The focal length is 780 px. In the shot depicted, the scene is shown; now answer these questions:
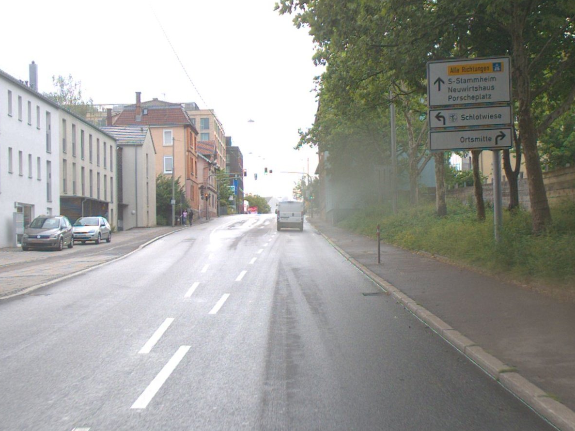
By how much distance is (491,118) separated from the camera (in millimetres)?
18664

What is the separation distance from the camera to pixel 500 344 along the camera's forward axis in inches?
338

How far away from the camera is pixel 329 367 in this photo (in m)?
7.87

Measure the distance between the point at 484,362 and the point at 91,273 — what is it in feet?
46.8

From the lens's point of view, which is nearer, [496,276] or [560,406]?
[560,406]

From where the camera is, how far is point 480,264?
18294mm

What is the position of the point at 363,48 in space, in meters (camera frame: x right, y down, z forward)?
(2.05, -4.28, 20.97)

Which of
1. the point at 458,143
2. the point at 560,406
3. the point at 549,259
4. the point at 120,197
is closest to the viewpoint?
the point at 560,406

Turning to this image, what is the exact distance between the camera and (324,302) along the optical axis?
13.6 m

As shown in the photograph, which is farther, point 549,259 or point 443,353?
point 549,259

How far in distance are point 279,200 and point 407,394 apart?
53.2 meters

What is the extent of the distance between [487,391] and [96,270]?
16.0 metres

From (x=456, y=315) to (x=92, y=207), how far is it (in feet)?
155

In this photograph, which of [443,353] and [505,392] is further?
[443,353]

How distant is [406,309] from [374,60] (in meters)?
11.9

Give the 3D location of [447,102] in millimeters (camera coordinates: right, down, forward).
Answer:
(3910, -2619, 18961)

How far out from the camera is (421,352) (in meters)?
8.63

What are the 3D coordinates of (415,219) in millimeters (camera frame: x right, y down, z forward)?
(5787, 156, 35172)

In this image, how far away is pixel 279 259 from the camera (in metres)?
25.5

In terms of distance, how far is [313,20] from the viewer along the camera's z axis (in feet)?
41.2

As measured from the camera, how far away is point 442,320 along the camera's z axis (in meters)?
10.6

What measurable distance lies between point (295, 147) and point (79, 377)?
56.5 meters

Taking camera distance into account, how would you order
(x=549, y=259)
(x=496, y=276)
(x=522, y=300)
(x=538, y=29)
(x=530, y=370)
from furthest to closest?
1. (x=538, y=29)
2. (x=496, y=276)
3. (x=549, y=259)
4. (x=522, y=300)
5. (x=530, y=370)
